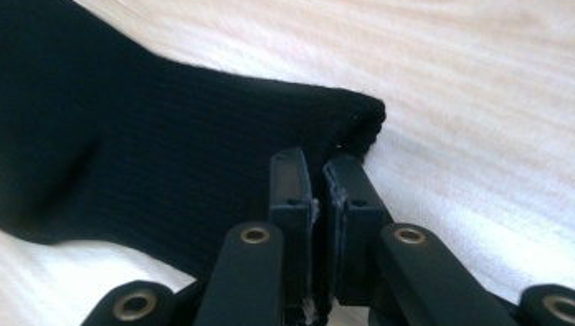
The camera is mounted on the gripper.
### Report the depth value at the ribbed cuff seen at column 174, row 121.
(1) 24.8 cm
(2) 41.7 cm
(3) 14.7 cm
(3) 14.7 cm

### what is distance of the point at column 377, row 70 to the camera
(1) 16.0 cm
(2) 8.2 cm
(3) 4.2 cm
(1) 16.0 cm

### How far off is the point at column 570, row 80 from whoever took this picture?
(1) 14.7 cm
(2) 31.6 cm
(1) 14.7 cm

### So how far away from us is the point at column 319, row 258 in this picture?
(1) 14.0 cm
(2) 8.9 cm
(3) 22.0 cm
(2) 8.9 cm

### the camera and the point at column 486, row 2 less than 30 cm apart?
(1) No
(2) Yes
(2) Yes

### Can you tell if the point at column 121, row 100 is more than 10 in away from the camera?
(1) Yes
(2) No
(2) No

